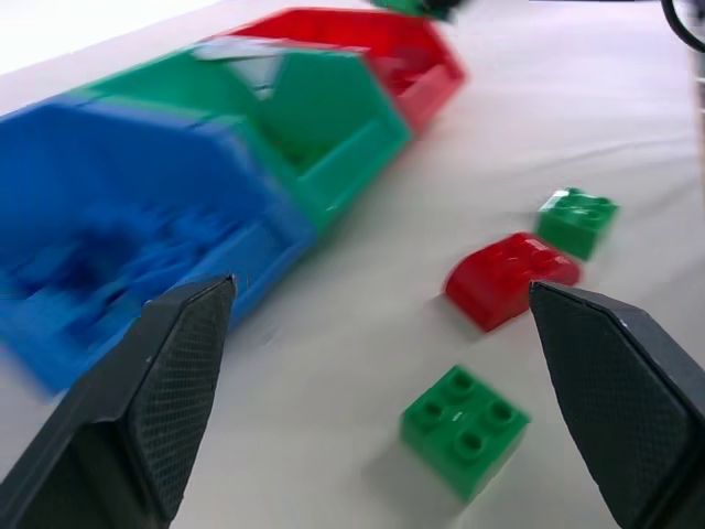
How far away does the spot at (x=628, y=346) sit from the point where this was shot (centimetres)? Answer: 6.9
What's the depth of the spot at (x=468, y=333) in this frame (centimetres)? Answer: 20.3
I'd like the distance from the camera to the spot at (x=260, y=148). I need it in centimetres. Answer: 20.6
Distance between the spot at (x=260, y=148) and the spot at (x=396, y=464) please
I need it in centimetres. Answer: 14.9
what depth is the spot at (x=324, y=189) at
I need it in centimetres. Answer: 22.8
